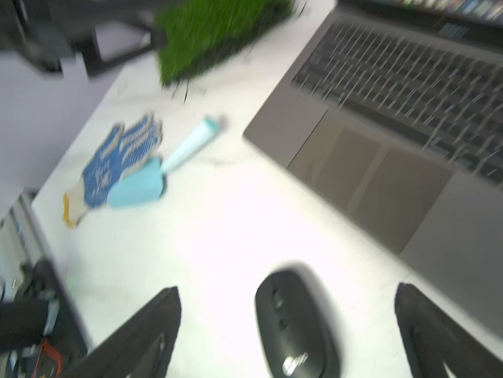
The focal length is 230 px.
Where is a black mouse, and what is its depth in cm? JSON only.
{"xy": [295, 335], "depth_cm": 19.6}
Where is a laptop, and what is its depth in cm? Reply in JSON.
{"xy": [439, 112], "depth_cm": 22.5}
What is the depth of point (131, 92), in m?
0.465
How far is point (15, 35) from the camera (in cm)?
12.0
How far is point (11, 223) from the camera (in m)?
0.467
